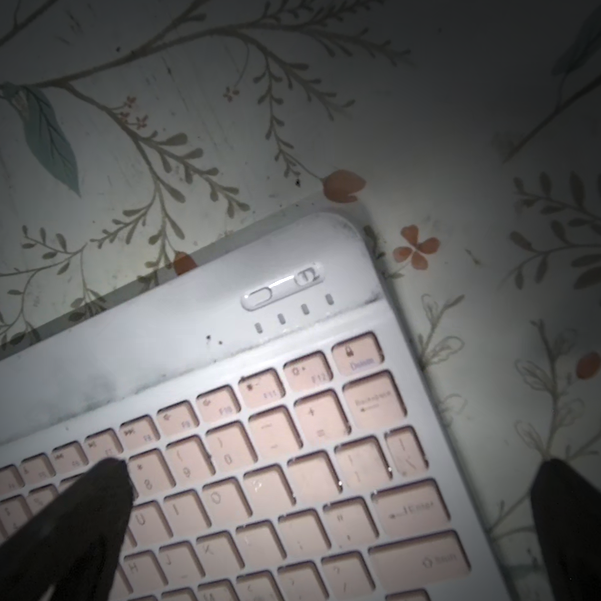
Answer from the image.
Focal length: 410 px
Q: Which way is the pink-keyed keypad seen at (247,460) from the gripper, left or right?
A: Left
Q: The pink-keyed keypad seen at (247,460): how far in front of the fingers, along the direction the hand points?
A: 3.3 cm
